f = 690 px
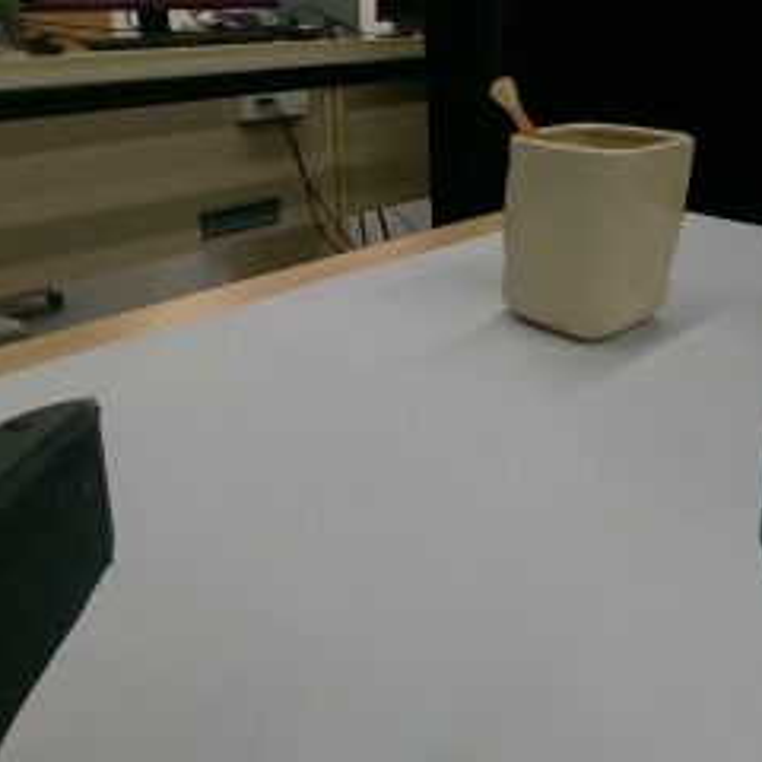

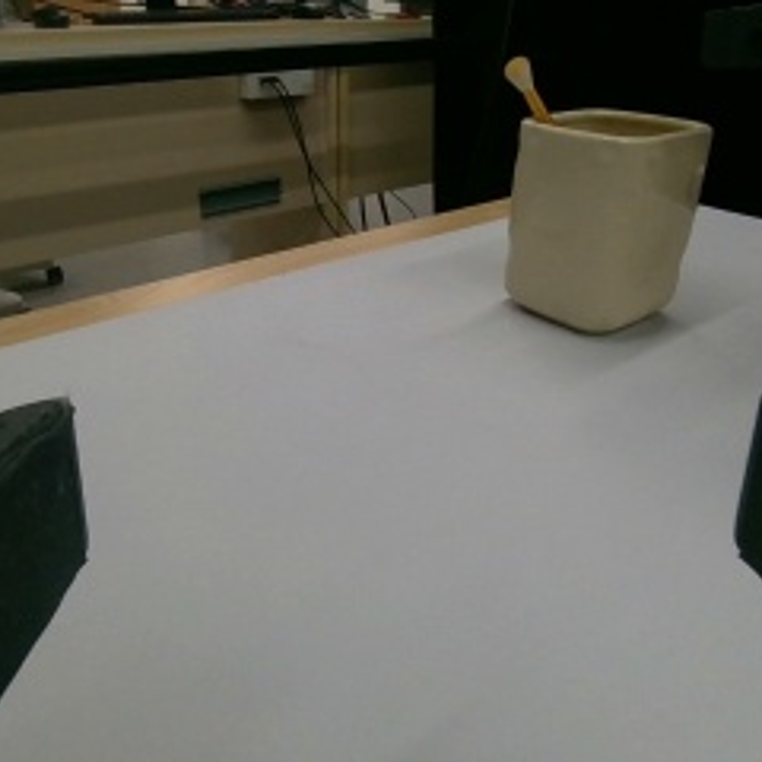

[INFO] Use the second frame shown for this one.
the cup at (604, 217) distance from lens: 35 cm
